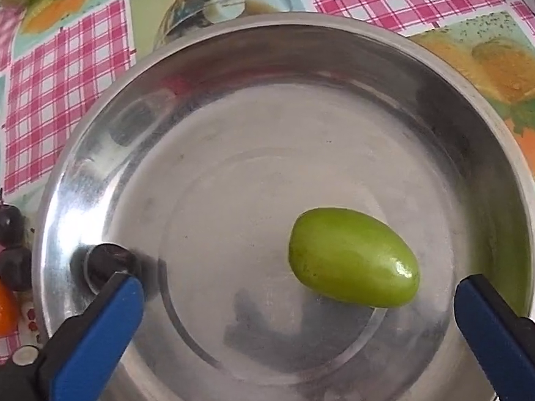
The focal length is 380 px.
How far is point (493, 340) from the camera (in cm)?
7.9
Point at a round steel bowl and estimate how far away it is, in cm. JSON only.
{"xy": [256, 398], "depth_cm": 14.8}
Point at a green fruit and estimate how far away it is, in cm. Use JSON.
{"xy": [344, 254], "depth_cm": 13.4}
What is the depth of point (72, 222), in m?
0.169
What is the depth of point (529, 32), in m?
0.192
